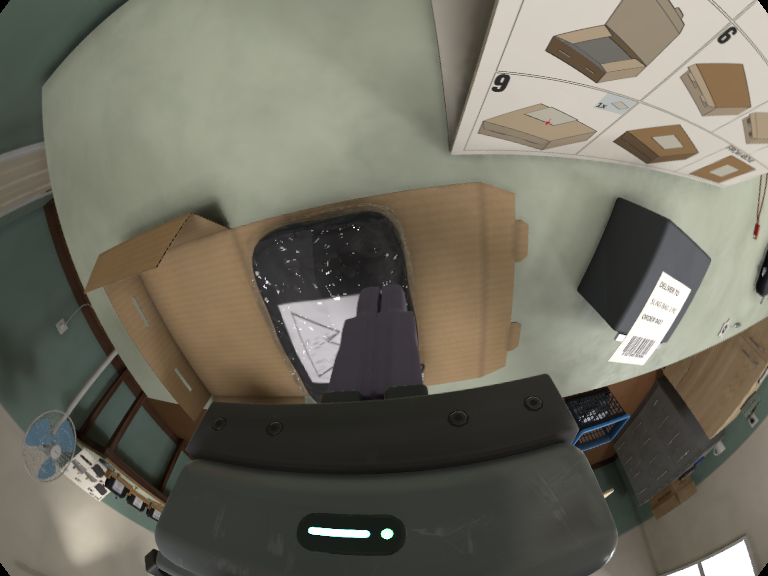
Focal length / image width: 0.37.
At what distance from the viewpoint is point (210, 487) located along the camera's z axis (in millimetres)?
43

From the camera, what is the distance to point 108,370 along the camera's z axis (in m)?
1.410

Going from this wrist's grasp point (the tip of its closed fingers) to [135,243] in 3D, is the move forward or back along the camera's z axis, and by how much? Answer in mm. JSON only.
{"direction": "forward", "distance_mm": 22}

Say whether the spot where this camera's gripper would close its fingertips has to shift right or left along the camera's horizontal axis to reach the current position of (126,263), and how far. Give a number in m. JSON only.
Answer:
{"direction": "left", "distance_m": 0.208}

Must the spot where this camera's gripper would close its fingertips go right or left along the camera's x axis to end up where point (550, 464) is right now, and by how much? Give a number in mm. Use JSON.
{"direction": "right", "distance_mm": 31}

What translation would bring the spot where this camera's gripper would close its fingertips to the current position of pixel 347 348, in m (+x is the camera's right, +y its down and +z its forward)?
(-0.014, 0.011, -0.051)

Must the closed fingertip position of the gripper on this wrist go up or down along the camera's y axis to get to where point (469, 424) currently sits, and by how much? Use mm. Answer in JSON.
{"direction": "down", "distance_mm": 18}

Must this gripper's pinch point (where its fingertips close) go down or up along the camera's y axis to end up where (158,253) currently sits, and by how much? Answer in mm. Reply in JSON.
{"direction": "up", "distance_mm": 35}

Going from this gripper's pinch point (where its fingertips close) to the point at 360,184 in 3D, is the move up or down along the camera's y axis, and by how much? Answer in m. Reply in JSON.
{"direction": "up", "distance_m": 0.092}

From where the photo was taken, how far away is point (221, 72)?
0.160 meters

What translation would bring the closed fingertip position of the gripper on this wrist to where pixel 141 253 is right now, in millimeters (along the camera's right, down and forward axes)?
(-188, -38, 10)

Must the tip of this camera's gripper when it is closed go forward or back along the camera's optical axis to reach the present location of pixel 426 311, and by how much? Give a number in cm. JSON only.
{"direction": "forward", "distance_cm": 11.5}

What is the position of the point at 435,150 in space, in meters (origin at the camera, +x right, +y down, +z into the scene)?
(0.039, -0.105, 0.198)

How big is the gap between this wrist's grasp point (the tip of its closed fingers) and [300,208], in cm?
12.4

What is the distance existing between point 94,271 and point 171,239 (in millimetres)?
134

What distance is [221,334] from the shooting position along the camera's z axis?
0.949 feet

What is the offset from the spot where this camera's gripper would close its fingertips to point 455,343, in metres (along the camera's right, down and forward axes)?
(0.074, 0.047, 0.134)

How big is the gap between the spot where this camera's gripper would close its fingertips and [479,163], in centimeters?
14.1

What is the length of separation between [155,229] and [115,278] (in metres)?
0.053

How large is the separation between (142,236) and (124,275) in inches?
1.64
